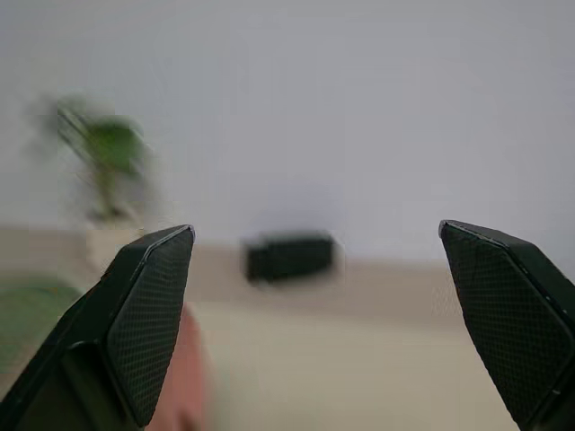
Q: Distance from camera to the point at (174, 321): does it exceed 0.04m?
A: yep
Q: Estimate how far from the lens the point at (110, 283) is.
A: 0.066m
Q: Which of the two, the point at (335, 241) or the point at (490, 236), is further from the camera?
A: the point at (335, 241)
